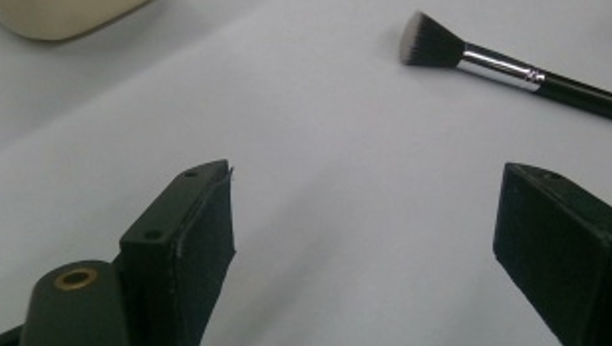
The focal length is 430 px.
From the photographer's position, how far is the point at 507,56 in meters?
0.226

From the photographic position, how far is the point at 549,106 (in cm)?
23.0

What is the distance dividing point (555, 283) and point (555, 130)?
17.0 centimetres

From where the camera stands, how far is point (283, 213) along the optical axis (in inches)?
6.74

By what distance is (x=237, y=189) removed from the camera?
0.174 meters

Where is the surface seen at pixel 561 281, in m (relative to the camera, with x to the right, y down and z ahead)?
(0.048, 0.020, 0.078)

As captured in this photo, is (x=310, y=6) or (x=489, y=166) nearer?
(x=489, y=166)

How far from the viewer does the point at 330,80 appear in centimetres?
21.3

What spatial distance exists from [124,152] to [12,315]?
6.8 cm

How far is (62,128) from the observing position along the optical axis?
0.575 ft

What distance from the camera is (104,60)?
0.196 meters

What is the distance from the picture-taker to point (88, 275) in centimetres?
7.2

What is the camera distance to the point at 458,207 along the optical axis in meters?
0.187

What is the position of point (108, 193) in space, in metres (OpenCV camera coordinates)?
(-0.074, 0.008, 0.164)

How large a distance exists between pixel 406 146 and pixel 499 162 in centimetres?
4.7

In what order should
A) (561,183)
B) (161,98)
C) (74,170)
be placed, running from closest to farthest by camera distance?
(561,183) → (74,170) → (161,98)

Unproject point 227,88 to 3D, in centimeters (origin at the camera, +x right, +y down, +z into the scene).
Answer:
(-3.6, -3.8, 19.9)

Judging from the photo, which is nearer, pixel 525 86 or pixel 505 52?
pixel 525 86

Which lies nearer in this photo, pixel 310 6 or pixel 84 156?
pixel 84 156

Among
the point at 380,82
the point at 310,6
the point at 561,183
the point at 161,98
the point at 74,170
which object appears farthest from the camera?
the point at 310,6

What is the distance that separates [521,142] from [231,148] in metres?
0.143

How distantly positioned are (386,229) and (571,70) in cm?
16.7

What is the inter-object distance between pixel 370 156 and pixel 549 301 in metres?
0.117
